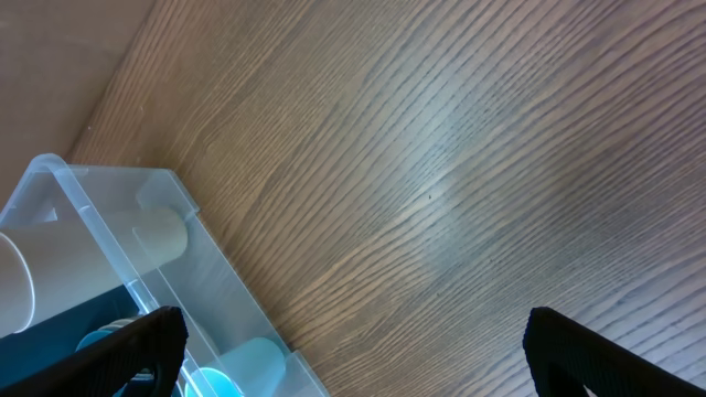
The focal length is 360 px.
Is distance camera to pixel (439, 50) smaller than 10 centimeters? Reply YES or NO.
NO
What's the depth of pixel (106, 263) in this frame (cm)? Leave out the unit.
33.7
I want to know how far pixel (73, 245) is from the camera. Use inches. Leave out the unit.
12.3
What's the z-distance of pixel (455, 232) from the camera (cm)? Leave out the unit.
32.7
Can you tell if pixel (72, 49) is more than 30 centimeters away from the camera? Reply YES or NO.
YES
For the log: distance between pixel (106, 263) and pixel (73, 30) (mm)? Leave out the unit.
257
